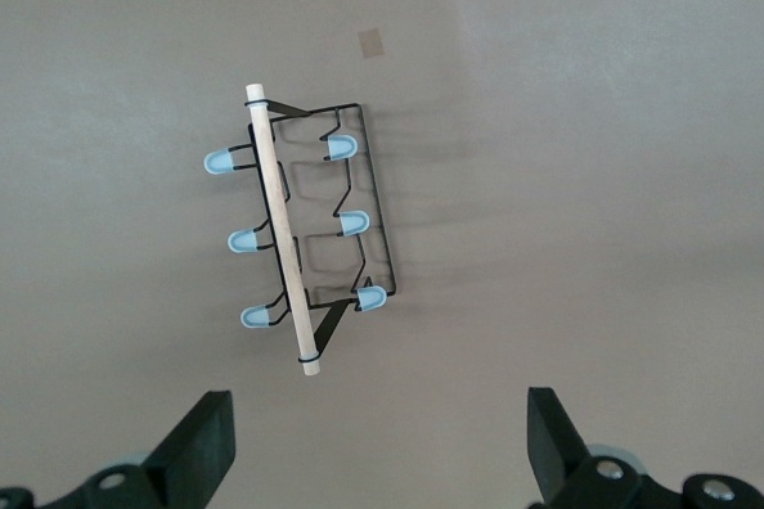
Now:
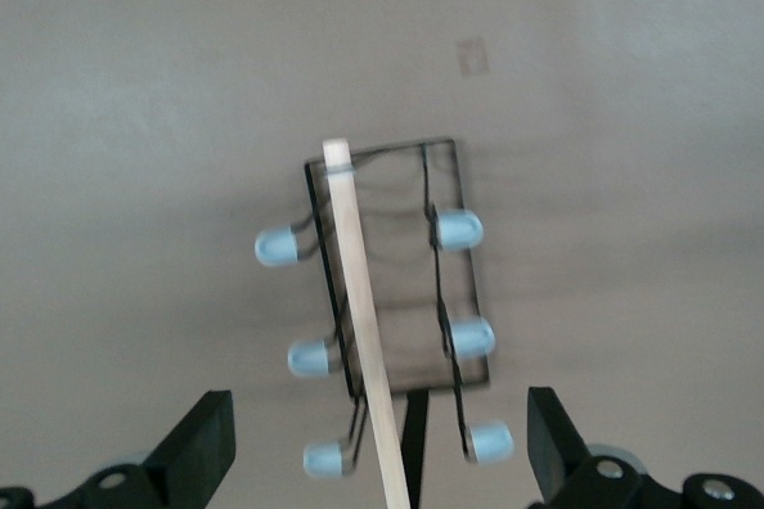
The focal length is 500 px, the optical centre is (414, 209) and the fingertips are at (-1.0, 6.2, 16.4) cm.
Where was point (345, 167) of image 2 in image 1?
[260, 100]
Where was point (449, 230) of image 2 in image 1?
[336, 146]
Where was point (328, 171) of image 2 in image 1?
[249, 103]
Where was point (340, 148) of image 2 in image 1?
[257, 88]
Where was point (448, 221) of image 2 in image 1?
[335, 139]
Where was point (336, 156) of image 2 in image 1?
[253, 93]
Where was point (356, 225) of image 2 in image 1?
[269, 139]
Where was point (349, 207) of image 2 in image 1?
[263, 126]
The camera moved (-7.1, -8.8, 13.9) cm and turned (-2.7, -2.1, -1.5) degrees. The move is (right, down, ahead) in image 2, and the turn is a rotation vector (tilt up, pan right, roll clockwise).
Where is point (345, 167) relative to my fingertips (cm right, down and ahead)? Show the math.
Same point in image 1: (260, 100)
Lens distortion: small
Without the rotation = (260, 100) rotated by (2.7, 2.1, 1.5) degrees = (281, 73)
Parallax in y = 73 − 167 = -94 px
Pixels from centre = 73 − 209 = -136 px
Depth = (focal length × move down − pixels from centre × move ahead) / parallax = (500 × (-8.8) − (-136) × 13.9) / (-94) = (-4400 − (-1890.4)) / (-94) = -2509.6 / (-94) = 26.7 cm
Right of the camera = (x − centre x) × depth / focal length = (345 − 414) × 26.7 / 500 = -3.7 cm
Down from the camera = (y − centre y) × depth / focal length = (167 − 209) × 26.7 / 500 = -2.2 cm
From the fingertips = (right, down, depth) − fingertips = (-3.7, -2.2, 26.7) − (-1.0, 6.2, 16.4) = (-2.7, -8.4, 10.3) cm
Between the fingers? no
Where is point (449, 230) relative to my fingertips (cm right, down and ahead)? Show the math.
Same point in image 1: (336, 146)
Lens distortion: small
Without the rotation = (336, 146) rotated by (2.7, 2.1, 1.5) degrees = (356, 120)
Parallax in y = 120 − 230 = -110 px
Pixels from centre = 120 − 209 = -89 px
Depth = (focal length × move down − pixels from centre × move ahead) / parallax = (500 × (-8.8) − (-89) × 13.9) / (-110) = (-4400 − (-1237.1)) / (-110) = -3162.9 / (-110) = 28.8 cm
Right of the camera = (x − centre x) × depth / focal length = (449 − 414) × 28.8 / 500 = 2.0 cm
Down from the camera = (y − centre y) × depth / focal length = (230 − 209) × 28.8 / 500 = 1.2 cm
From the fingertips = (right, down, depth) − fingertips = (2.0, 1.2, 28.8) − (-1.0, 6.2, 16.4) = (3.0, -5.0, 12.4) cm
Between the fingers? no
